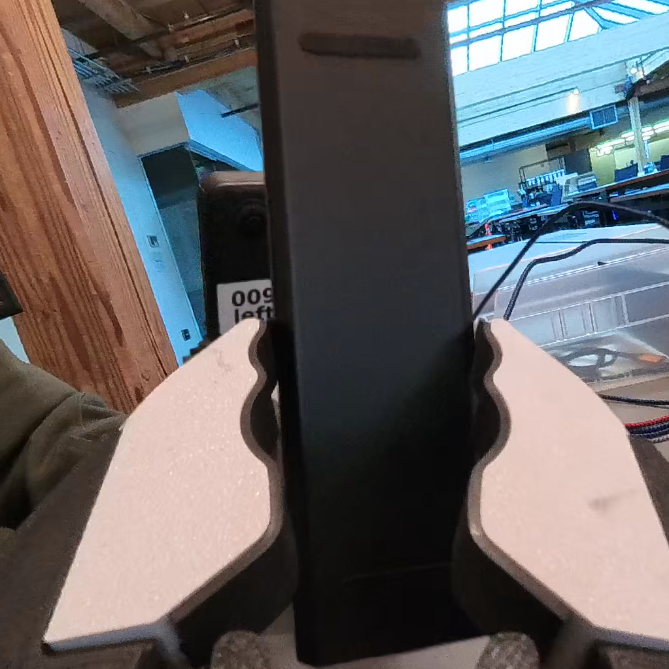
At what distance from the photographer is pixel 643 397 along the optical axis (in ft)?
1.240

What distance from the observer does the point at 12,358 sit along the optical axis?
44.5 cm

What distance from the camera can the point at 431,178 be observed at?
131 millimetres

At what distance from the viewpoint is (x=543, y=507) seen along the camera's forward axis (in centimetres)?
7.4

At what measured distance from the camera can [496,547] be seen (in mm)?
68

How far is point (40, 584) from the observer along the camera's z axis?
2.69 inches

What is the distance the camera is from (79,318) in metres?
0.916

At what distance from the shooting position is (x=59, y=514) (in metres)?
0.078
